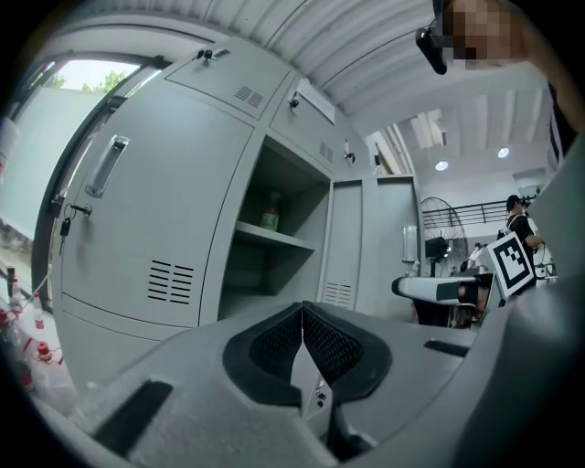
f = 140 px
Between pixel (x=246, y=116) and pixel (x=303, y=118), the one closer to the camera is pixel (x=246, y=116).
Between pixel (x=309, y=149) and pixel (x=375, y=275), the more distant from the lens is pixel (x=309, y=149).
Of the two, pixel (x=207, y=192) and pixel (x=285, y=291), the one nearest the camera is pixel (x=207, y=192).
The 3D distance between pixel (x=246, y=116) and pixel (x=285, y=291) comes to 55.2 cm.
